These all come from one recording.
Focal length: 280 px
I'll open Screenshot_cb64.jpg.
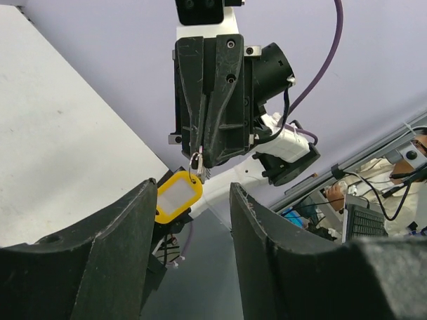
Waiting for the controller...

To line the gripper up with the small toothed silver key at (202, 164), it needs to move 0.5 centimeters right.
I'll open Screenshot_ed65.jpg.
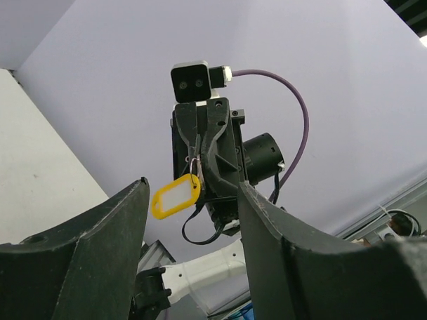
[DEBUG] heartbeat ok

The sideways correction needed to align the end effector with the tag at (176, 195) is 1.0 centimeters left.
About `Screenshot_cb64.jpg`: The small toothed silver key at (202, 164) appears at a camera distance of 17.1 centimeters.
